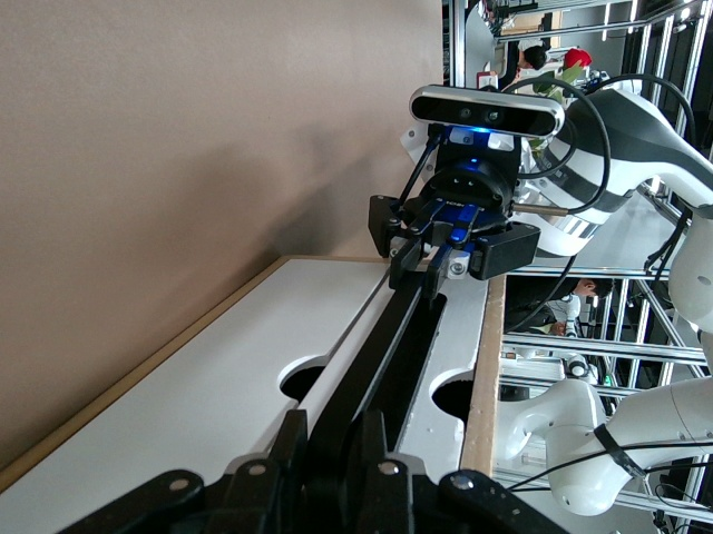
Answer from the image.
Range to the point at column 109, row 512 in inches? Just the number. 3.9
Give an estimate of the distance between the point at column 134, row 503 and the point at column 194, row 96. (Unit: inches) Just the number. 11.0
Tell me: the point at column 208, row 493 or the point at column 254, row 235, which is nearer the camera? point at column 208, row 493
